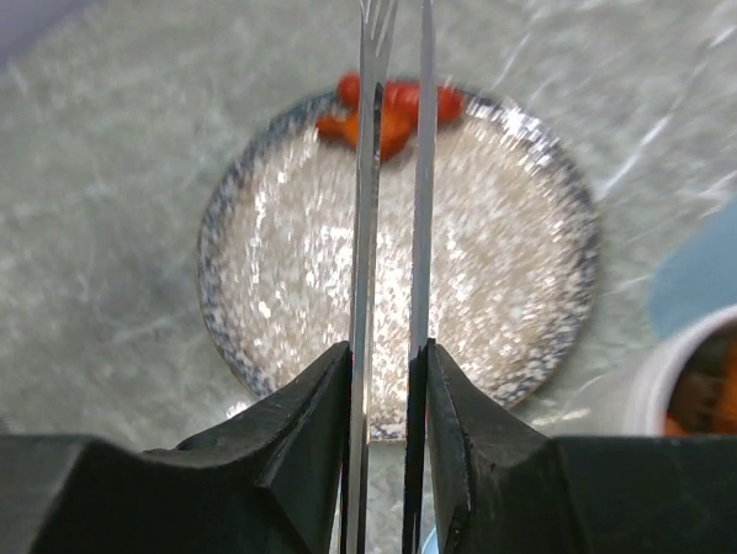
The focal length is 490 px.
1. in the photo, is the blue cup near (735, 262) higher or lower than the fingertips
higher
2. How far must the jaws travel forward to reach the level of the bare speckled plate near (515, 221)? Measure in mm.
176 mm
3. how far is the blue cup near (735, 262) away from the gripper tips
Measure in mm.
177 mm
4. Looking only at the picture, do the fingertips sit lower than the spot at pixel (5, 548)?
no
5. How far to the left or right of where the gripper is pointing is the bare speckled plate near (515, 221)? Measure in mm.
83 mm right
